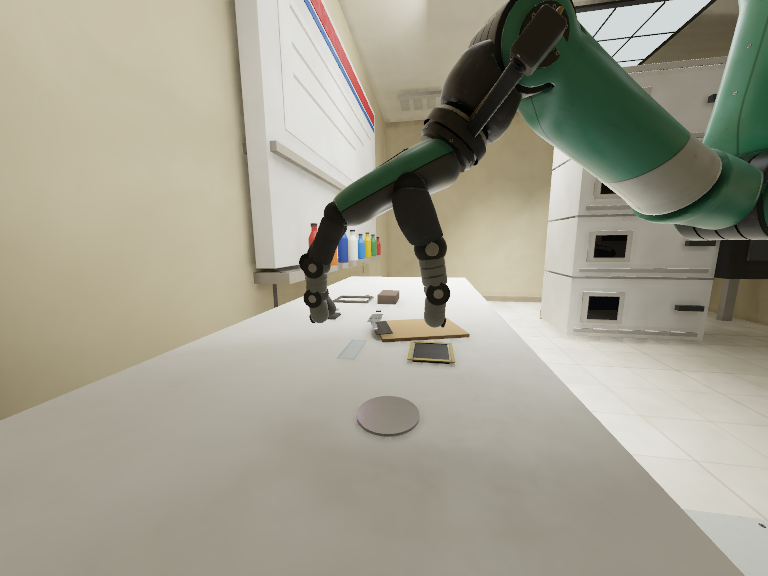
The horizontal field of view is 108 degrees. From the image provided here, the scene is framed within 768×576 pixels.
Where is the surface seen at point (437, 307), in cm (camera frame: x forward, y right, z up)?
(26.7, 5.1, -1.9)

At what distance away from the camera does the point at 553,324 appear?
311.2 cm

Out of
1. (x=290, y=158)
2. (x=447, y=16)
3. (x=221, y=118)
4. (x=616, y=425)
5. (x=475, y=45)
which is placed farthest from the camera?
(x=447, y=16)

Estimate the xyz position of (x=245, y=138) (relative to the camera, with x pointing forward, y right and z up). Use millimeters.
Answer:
(1150, -572, 618)

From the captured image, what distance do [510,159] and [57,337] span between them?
16.111 feet

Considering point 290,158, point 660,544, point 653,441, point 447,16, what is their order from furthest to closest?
point 447,16, point 653,441, point 290,158, point 660,544

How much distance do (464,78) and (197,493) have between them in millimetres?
394

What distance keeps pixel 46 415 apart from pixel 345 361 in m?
0.350

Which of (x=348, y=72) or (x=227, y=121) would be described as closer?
(x=227, y=121)

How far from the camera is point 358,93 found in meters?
2.373

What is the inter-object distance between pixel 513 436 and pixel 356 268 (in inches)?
104.67

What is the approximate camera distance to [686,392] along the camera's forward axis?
5.794 ft

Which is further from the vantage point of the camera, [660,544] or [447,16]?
[447,16]

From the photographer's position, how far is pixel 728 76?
0.358 metres

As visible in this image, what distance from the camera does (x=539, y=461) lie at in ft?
0.799

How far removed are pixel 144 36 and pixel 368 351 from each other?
102.7 centimetres

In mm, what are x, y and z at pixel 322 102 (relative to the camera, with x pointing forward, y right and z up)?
(1617, -357, 1078)

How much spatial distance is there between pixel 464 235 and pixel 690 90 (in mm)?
2633

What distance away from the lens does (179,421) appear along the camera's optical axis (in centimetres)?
30.3

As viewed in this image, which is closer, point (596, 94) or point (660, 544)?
point (660, 544)

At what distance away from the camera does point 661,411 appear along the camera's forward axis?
157.1 cm

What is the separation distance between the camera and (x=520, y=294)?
4491mm

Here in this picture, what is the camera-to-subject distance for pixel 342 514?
19.7 centimetres
